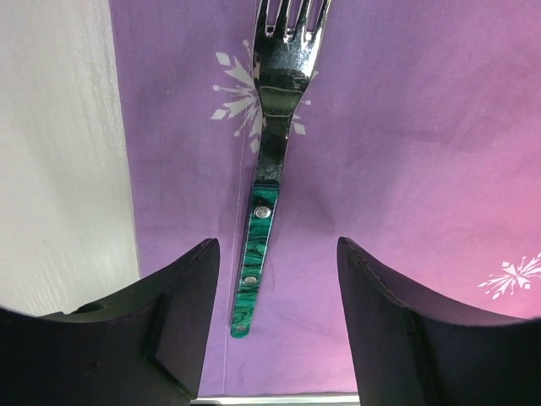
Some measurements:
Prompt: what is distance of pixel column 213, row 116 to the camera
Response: 12.8 cm

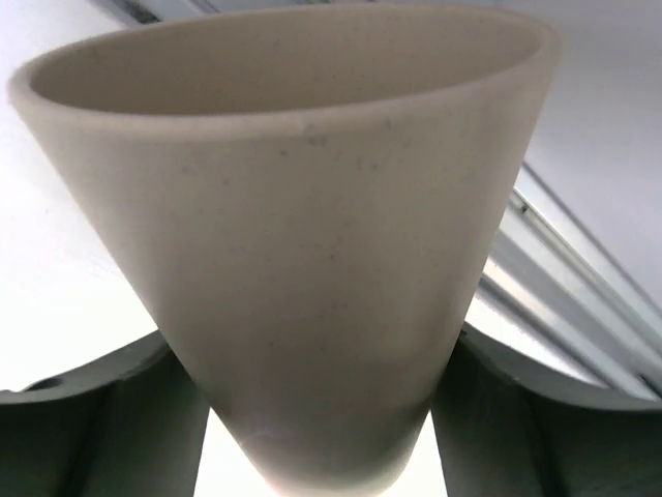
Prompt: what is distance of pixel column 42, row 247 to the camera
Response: 13.2 cm

